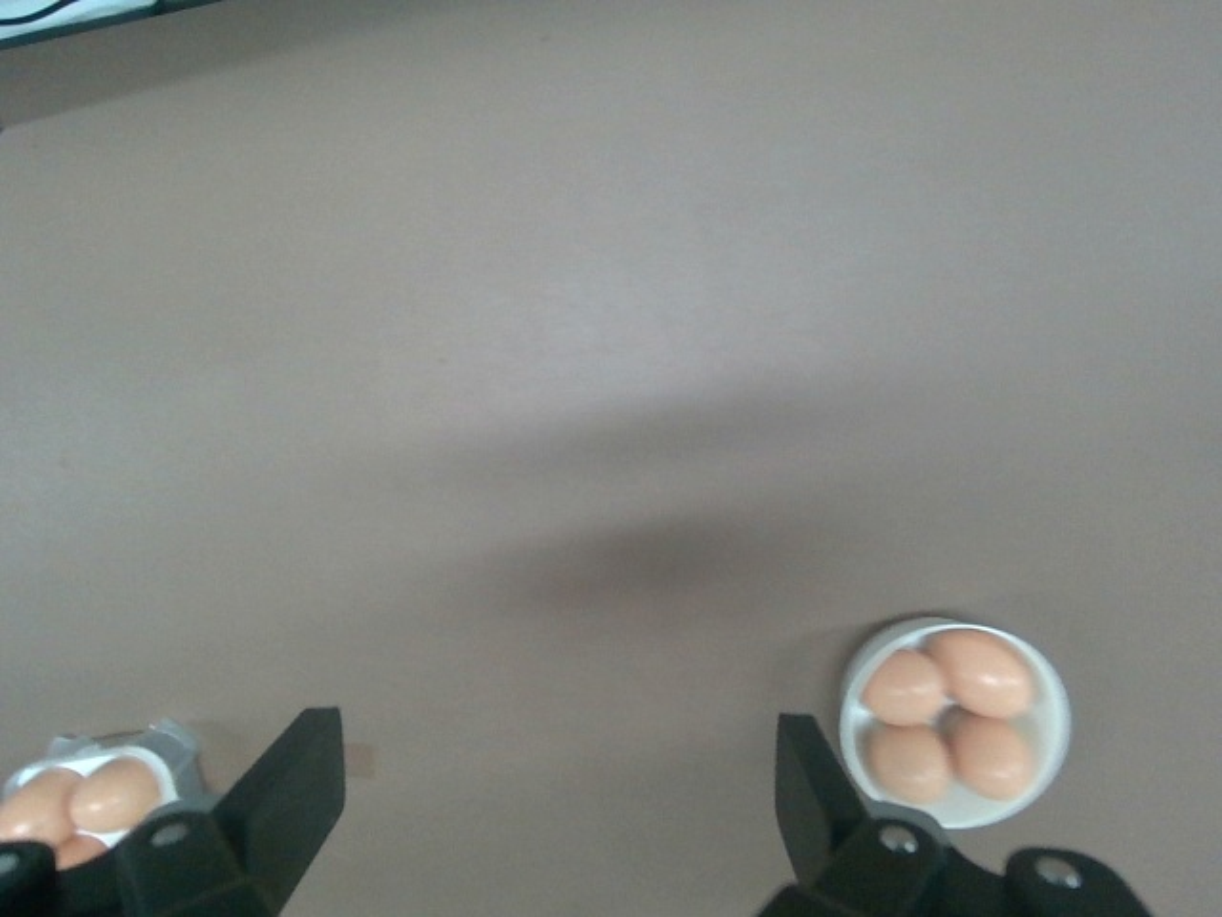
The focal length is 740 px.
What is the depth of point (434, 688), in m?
0.461
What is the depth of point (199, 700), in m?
0.470
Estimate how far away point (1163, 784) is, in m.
0.450
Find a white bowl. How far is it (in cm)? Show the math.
Position in the image: (1045, 726)
Edges: (844, 686), (1061, 758)
Size in the image = √((1061 - 844)² + (758 - 686)²) = 229 px
Actual size ≈ 12.4 cm
Depth = focal length × actual size / size in the image = 740 × 12.4 / 229 = 40.1 cm
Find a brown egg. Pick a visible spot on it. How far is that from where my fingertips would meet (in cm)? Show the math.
Where the fingertips would meet: pixel (567, 730), depth ≈ 16.4 cm
Brown egg: pixel (990, 682), depth ≈ 40.1 cm
Forward = object depth - fingertip depth = 40.1 - 16.4 = 23.7 cm
Right of the fingertips ≈ 21.5 cm
Down from the fingertips ≈ 6.1 cm
Straight-line distance = √(forward² + right² + down²) = √(23.7² + 21.5² + 6.1²) = 32.6 cm
